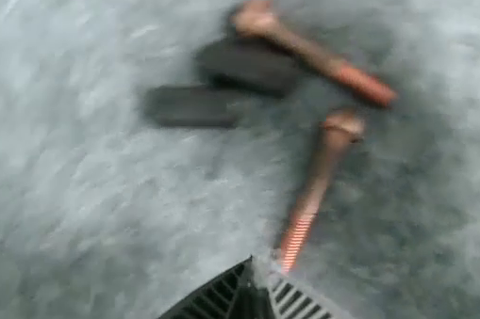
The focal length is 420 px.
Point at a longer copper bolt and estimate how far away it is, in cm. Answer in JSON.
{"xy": [255, 20], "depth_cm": 17.4}
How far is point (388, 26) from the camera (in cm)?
18.5
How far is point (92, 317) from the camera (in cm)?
19.7
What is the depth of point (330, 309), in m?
0.104
